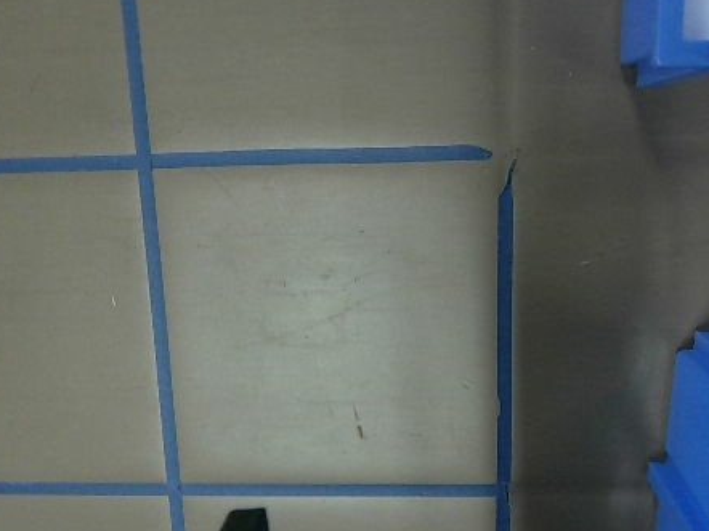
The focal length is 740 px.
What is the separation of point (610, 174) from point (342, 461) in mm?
272

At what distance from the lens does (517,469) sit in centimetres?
51.2

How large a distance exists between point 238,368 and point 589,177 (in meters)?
0.27

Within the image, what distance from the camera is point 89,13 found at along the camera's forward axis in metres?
0.50

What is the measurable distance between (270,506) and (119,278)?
0.640 ft

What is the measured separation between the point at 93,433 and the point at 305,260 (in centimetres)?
20.5

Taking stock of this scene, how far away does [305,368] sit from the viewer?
52.2 centimetres

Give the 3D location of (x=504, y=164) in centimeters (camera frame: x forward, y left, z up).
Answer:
(47.7, -9.7, 6.6)

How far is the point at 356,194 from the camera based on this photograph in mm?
495

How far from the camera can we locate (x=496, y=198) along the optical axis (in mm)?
482

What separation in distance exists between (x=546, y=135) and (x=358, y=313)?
0.17m

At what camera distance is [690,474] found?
0.43 metres

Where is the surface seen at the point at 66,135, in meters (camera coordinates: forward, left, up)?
(0.517, 0.191, 0.086)

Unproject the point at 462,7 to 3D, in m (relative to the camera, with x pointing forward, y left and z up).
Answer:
(0.465, -0.068, 0.162)

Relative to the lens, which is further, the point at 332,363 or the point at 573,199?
the point at 332,363

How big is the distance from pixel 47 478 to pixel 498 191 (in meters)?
0.39

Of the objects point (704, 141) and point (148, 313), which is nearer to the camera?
point (704, 141)

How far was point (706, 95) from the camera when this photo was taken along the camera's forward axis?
0.45m

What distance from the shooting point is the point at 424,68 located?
47.5 cm

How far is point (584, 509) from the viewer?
51.0 centimetres
